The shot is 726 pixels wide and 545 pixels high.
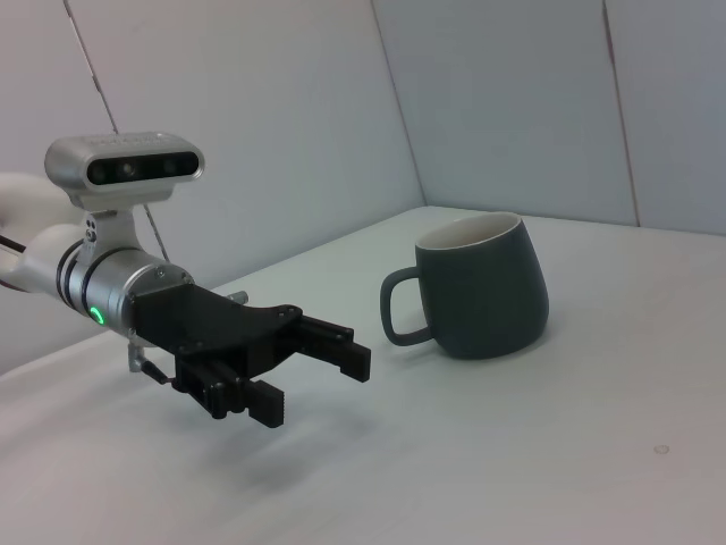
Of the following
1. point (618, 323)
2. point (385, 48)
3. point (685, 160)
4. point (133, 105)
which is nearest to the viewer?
point (618, 323)

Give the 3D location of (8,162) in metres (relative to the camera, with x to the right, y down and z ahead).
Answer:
(-0.409, -0.126, 0.784)

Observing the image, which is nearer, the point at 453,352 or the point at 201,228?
the point at 453,352

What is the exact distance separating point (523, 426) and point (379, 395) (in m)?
0.120

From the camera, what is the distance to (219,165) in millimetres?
874

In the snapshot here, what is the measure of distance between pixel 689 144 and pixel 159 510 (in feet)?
1.655

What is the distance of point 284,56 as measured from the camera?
88.6 centimetres

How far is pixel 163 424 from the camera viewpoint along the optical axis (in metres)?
0.548

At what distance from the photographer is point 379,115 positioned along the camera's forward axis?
3.147 ft

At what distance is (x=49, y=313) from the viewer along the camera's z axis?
81.9 cm

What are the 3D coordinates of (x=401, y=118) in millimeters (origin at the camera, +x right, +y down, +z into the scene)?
(43, -220, 973)

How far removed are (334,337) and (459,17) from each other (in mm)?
489

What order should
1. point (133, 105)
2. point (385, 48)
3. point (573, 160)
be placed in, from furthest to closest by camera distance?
point (385, 48) > point (133, 105) > point (573, 160)

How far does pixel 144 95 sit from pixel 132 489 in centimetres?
51.7

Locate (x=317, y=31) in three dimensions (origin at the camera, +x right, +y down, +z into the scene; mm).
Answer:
(-70, -316, 900)

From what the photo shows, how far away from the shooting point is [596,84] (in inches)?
25.59

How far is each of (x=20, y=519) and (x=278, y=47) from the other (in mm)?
626

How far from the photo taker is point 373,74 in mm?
945

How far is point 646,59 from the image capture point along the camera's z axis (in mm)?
592

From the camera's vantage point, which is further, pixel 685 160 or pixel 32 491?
pixel 685 160

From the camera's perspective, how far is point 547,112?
717 millimetres

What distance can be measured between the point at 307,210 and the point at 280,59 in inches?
7.79

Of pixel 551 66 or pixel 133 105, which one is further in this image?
pixel 133 105
